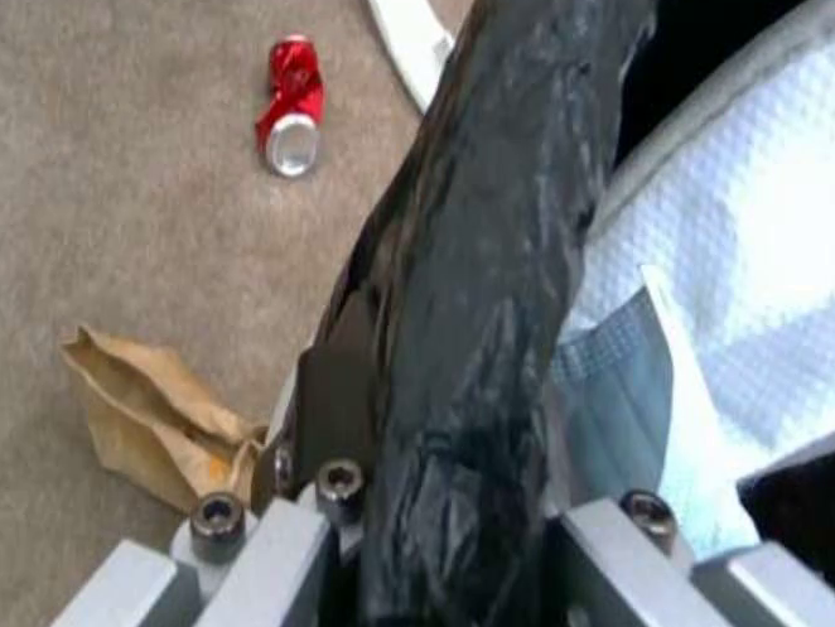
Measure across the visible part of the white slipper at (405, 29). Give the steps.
Real span ≈ 7.0 cm
Opposite edges: (383, 42), (434, 15)
Apparent span = √((434 - 383)² + (42 - 15)²) = 58 px
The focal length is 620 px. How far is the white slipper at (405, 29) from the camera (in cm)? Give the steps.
Distance from the camera = focal length · real span / apparent span = 620 · 7.0 / 58 = 74.8 cm
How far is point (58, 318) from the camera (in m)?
0.517
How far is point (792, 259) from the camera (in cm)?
15.3
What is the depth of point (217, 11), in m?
0.699
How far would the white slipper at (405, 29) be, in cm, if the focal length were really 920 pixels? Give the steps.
Distance from the camera = focal length · real span / apparent span = 920 · 7.0 / 58 = 111.0 cm
